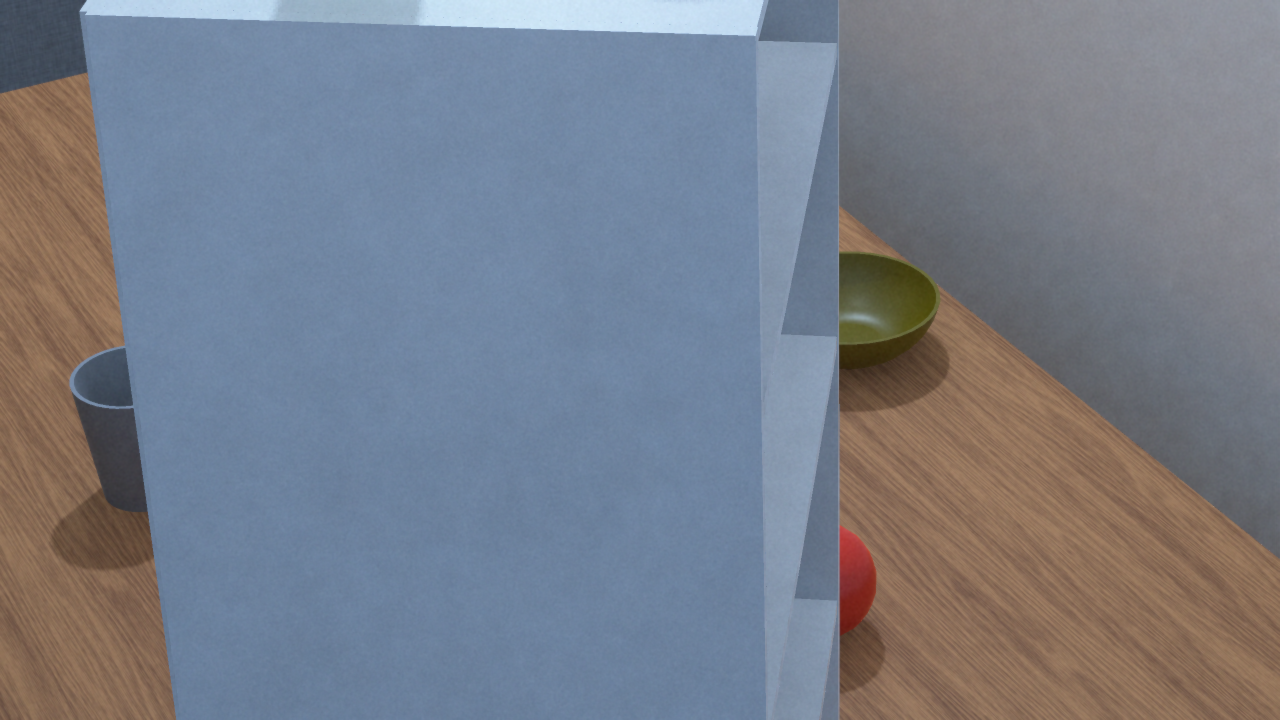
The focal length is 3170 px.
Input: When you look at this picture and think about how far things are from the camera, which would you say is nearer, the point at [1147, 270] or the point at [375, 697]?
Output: The point at [375, 697] is closer to the camera.
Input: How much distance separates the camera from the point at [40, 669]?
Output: Depth: 2.00 m.
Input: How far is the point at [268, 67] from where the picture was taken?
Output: Depth: 1.21 m.
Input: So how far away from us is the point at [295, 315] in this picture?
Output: Its depth is about 1.27 m.
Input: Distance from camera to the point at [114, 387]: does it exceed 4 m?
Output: No.
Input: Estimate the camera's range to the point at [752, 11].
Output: The point at [752, 11] sits about 1.20 m away.
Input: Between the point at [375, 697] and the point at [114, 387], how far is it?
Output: Just about 0.84 m.
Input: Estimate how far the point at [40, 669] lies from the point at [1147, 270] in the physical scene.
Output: My estimate is 0.86 m.
